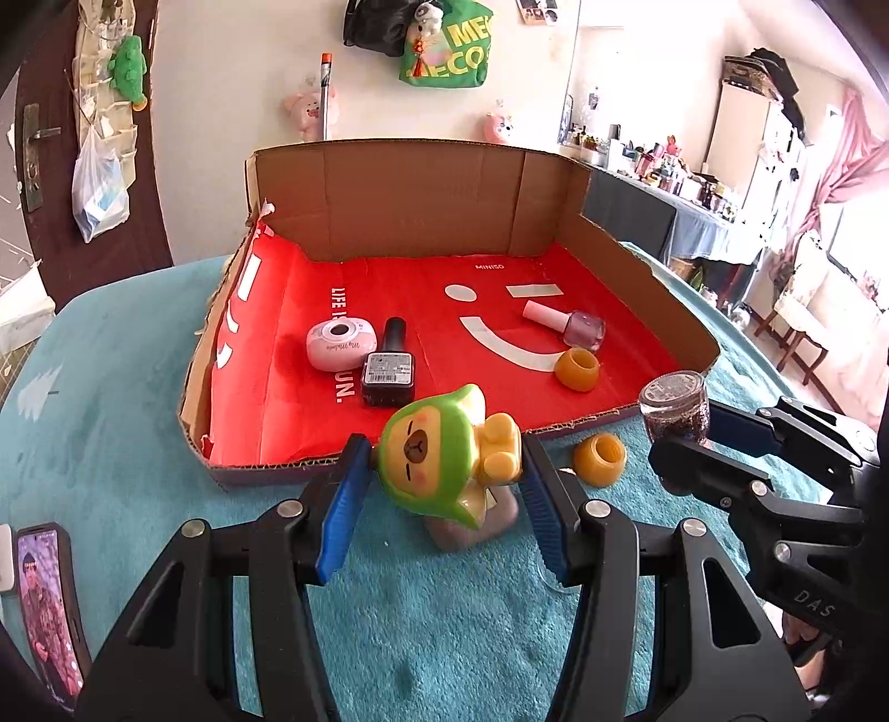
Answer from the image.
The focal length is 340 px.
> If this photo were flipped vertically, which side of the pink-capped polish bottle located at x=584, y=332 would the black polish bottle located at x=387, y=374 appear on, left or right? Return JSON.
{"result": "left"}
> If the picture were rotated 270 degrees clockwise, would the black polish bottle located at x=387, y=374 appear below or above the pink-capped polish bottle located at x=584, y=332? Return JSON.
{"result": "below"}
